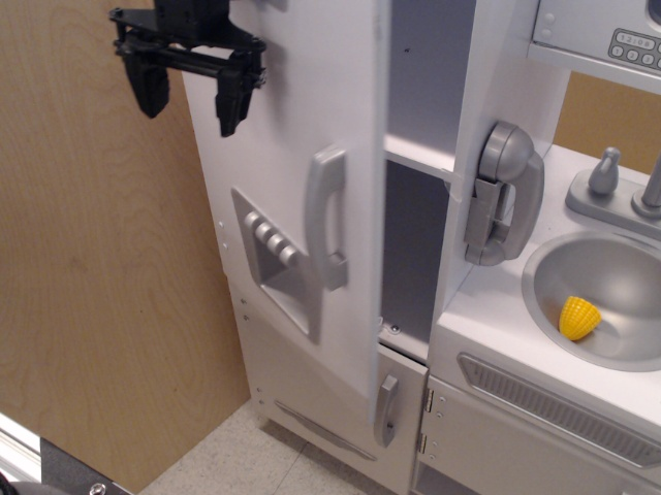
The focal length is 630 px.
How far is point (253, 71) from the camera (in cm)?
39.0
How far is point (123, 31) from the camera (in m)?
0.40
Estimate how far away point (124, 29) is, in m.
0.40
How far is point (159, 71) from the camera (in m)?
0.42
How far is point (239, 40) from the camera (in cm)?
38.1
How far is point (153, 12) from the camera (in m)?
0.40
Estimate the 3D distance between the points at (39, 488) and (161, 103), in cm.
26.6
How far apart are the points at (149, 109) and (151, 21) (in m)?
0.06
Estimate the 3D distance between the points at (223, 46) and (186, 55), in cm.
3.5
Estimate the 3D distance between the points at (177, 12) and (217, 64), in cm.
3.9
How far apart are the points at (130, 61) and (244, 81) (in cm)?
7.5
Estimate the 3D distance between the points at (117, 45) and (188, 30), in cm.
6.3
